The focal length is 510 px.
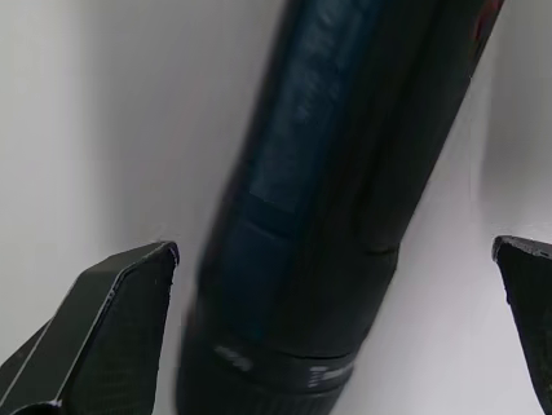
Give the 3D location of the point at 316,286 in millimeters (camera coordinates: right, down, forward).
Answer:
(7, 14, 92)

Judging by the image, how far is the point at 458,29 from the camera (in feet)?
0.27

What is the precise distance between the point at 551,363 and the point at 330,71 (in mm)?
60

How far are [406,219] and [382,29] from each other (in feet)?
0.12

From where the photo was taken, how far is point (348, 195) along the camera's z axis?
0.09 m

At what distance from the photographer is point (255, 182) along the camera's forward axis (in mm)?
90

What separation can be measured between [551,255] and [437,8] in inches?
1.69

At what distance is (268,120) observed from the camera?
0.09 meters

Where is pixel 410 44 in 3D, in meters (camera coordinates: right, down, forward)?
(0.022, -0.026, 0.080)

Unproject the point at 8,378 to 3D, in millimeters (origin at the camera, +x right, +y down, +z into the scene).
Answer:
(-32, 21, 62)

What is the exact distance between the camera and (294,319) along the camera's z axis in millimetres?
94

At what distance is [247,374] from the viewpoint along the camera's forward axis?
3.92 inches

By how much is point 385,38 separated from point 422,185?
2.9 cm

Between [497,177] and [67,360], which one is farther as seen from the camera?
[497,177]

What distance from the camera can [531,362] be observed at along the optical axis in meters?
0.09

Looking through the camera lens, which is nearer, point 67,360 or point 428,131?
point 67,360

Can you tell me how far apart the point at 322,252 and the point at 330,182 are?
1.3 cm

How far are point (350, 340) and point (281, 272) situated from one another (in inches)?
0.90

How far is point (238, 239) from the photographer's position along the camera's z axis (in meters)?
0.09

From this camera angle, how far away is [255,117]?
0.09 meters
